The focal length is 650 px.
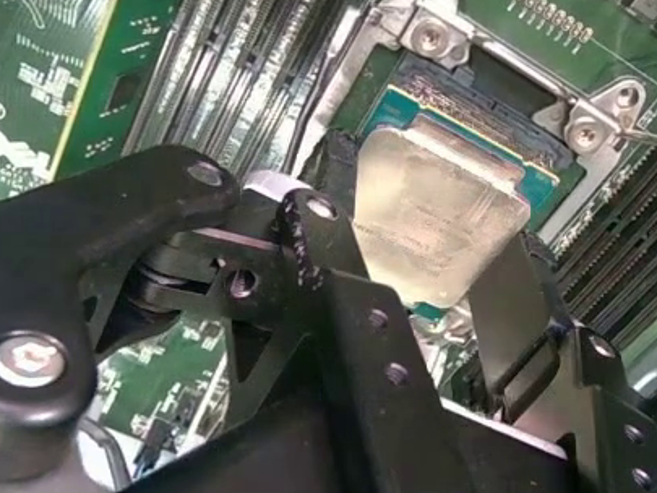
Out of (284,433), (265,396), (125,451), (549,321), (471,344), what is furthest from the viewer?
(125,451)

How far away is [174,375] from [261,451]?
0.163m

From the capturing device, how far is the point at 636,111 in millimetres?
157

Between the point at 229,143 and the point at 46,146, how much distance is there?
5.1 centimetres

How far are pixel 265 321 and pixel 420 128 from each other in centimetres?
5.6

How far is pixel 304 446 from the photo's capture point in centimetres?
7.1

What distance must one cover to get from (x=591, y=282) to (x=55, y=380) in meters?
0.160

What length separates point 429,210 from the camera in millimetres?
147

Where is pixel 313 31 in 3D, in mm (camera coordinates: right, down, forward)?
(-3, -51, 155)

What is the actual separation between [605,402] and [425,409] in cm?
3.8

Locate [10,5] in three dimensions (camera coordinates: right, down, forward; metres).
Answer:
(-0.076, -0.058, 0.161)

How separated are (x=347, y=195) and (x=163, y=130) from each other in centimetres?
6.8

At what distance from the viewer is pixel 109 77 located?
143 mm

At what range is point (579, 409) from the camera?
0.097 m

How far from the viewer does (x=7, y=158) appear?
18.4cm

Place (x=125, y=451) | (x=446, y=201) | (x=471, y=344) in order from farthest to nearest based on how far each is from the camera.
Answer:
1. (x=125, y=451)
2. (x=471, y=344)
3. (x=446, y=201)

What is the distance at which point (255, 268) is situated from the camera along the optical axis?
0.106 m

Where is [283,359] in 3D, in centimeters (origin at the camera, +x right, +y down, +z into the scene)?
(-0.6, 1.6, 9.5)

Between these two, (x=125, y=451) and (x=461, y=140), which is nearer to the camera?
(x=461, y=140)

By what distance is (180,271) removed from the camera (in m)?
0.103

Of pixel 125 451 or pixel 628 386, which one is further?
pixel 125 451

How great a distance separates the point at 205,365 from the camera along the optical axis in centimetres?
21.8

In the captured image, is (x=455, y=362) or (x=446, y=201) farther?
(x=455, y=362)
